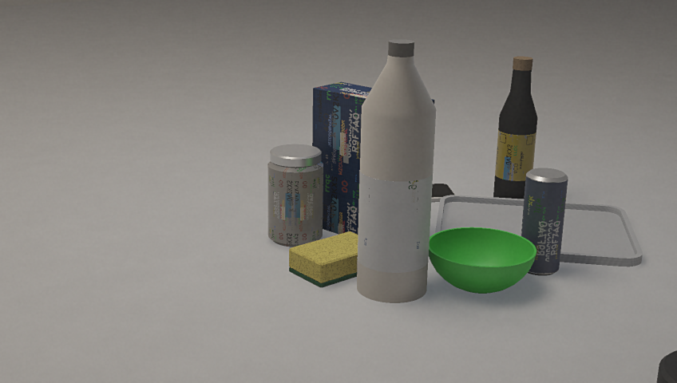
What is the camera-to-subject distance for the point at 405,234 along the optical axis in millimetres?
1111

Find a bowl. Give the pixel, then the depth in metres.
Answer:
[481, 254], 1.241 metres

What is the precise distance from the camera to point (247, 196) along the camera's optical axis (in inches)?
59.53

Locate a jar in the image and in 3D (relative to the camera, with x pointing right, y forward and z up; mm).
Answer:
(294, 195), at (-59, 1276, -5)

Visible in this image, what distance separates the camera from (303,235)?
129.7cm

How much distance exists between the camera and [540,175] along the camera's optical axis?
119.6cm

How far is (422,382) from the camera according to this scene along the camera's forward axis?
0.96m

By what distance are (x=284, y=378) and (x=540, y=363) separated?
27.4 centimetres

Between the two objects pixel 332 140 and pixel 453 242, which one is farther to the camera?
pixel 332 140

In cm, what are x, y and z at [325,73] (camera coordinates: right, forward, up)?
(-3.5, 251.3, 31.8)

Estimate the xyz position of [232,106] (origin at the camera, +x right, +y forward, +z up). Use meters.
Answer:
(-0.239, 2.117, 0.192)

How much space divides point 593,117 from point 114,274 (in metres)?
1.25

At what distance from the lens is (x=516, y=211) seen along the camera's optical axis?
4.781 feet

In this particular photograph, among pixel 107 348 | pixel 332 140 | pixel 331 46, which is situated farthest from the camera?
pixel 331 46

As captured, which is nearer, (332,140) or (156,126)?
(332,140)

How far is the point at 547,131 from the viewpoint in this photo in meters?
1.96

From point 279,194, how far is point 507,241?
31.3cm

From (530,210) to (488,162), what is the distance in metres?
0.53

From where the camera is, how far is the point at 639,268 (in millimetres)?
1257
